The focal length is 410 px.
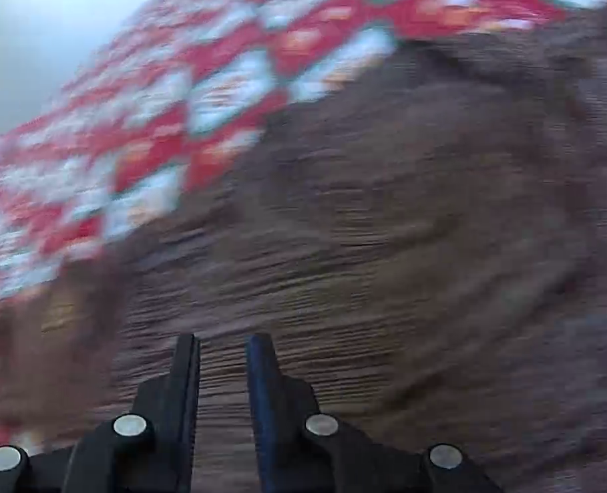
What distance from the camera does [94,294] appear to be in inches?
10.19

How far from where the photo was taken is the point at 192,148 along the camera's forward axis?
30.9 centimetres

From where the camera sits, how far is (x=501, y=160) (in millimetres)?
142

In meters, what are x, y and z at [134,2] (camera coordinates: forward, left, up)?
(1.703, 0.804, 1.265)

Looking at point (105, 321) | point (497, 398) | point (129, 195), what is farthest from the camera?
point (129, 195)

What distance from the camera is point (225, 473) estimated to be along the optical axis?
0.14 meters

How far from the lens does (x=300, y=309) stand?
168 mm

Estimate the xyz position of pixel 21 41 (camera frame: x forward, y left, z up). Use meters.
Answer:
(1.634, 1.476, 1.146)

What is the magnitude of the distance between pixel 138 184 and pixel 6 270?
33.1cm

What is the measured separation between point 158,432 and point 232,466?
0.08 metres

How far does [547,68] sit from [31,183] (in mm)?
813

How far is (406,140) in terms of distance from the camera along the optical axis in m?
0.18

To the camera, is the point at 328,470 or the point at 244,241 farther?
the point at 244,241

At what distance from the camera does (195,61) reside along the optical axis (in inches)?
16.50

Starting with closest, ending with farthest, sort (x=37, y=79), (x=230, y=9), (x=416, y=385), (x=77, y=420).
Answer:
(x=416, y=385), (x=77, y=420), (x=230, y=9), (x=37, y=79)

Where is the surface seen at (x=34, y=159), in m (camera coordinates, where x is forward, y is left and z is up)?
(0.764, 0.596, 0.198)

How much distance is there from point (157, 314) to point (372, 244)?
12.2 centimetres

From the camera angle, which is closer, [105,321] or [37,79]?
[105,321]

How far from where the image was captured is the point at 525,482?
85 mm

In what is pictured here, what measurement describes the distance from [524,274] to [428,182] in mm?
61

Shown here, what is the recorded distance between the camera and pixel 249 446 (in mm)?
144

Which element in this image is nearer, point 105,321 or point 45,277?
point 105,321

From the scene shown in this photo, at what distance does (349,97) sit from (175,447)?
0.654 ft
